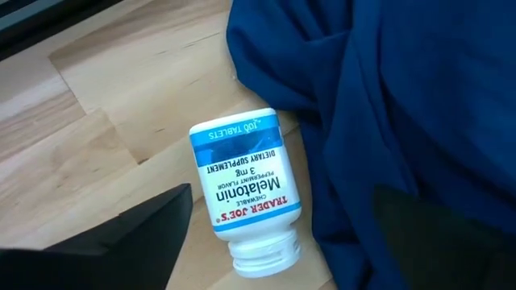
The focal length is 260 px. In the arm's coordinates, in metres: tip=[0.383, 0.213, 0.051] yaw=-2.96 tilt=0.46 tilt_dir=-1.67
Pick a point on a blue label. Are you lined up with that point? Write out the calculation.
Blue label: pixel (246, 193)
Going straight down, the gripper lands at: (273, 189)
Gap right in the image ~ -0.014 m
Gap up in the image ~ -0.002 m
Image right, in the arm's axes = (cos(yaw), sin(yaw)) = (cos(-2.96), sin(-2.96)) = (-0.984, -0.181)
Image up, in the arm's axes = (-sin(yaw), cos(yaw)) = (0.181, -0.984)
Move = gap right * image right + gap up * image up = -0.014 * (-0.984, -0.181) + (-0.002) * (0.181, -0.984) = (0.013, 0.005) m
New position = tip + move = (0.383, 0.213) + (0.013, 0.005) = (0.396, 0.218) m
Distance to move = sqrt(0.013**2 + 0.005**2) = 0.014 m
Lined up (within 0.02 m)? 0.014 < 0.02, so yes
